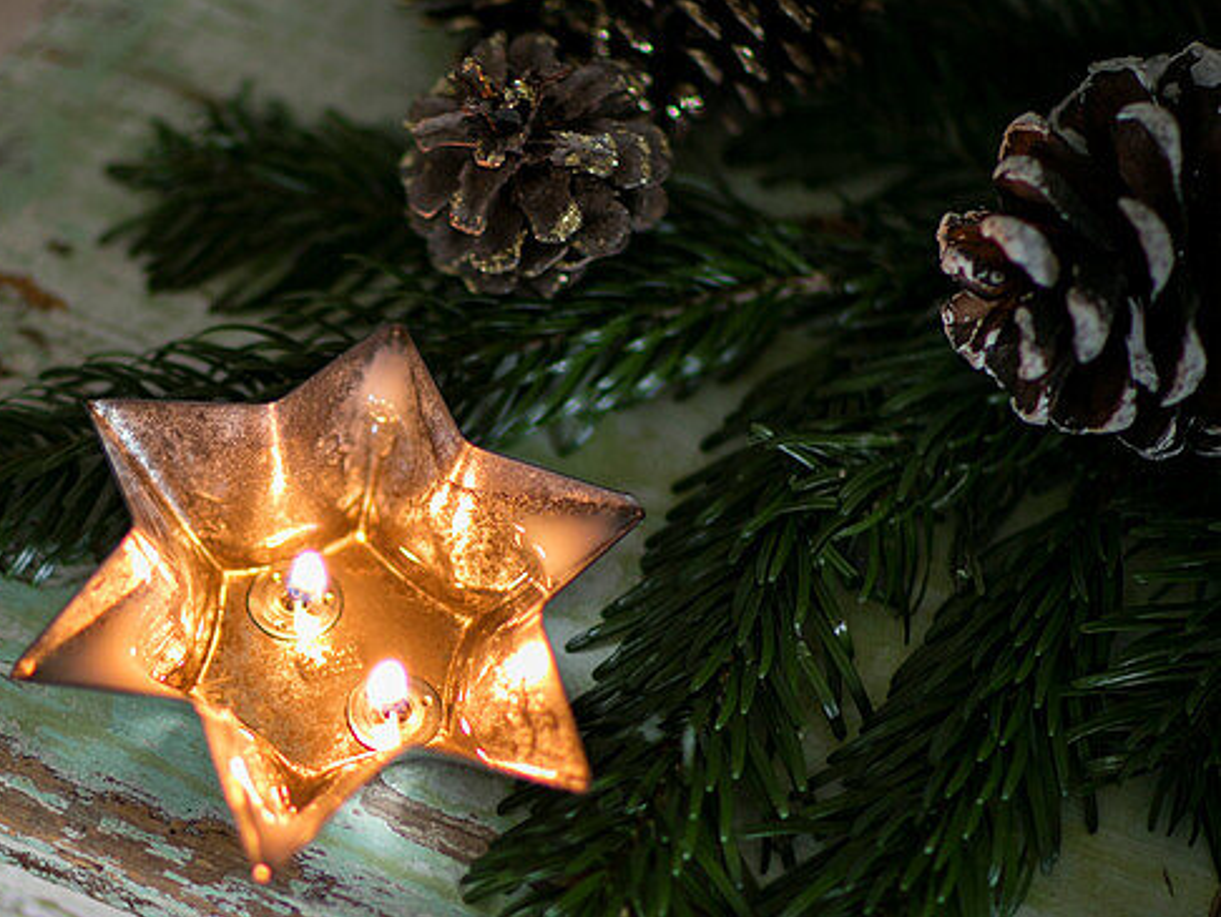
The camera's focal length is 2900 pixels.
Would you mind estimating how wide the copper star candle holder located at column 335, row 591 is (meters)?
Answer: approx. 0.097 meters
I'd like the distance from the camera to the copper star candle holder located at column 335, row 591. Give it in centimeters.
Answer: approx. 55.3 centimeters
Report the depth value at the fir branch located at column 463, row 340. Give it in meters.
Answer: approx. 0.570 meters
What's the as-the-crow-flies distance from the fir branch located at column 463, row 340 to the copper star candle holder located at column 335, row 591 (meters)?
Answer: approx. 0.059 meters
